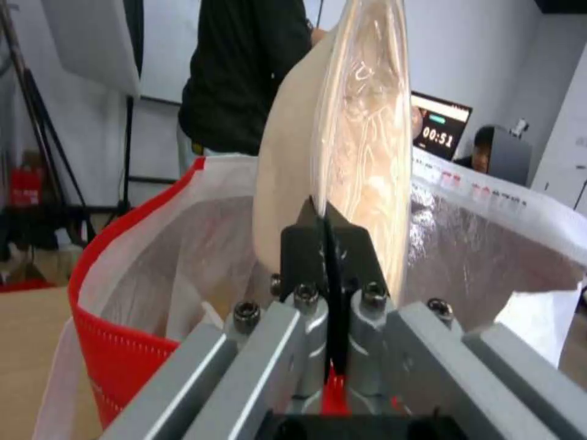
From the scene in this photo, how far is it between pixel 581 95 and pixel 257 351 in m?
5.685

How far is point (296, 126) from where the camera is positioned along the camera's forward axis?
0.168 metres

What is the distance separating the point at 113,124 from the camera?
8.119 feet

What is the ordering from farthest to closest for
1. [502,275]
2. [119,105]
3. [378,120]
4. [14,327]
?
[119,105], [14,327], [502,275], [378,120]

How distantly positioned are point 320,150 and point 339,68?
0.103ft

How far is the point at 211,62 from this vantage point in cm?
91.4

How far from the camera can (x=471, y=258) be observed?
0.322 metres

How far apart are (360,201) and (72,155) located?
112.78 inches

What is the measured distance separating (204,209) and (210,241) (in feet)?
0.102

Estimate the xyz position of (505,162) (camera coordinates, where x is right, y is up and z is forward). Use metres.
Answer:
(1.225, 0.254, 1.686)

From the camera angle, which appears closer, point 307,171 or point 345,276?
point 345,276

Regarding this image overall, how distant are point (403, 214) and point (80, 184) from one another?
291.6 cm

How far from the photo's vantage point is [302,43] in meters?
0.861

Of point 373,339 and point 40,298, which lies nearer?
point 373,339

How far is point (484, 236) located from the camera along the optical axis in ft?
1.034

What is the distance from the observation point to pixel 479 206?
329mm

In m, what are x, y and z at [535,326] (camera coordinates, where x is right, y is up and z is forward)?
(0.155, -0.050, 0.187)

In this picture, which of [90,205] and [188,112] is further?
[90,205]

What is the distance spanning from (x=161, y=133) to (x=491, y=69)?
15.309ft

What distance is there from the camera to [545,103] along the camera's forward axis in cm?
447.0

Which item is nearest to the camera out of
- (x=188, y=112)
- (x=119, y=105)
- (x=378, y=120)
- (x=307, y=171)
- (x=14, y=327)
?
(x=307, y=171)

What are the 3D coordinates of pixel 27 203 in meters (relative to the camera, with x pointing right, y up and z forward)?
(-1.749, 0.093, 1.953)

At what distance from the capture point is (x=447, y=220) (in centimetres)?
35.7
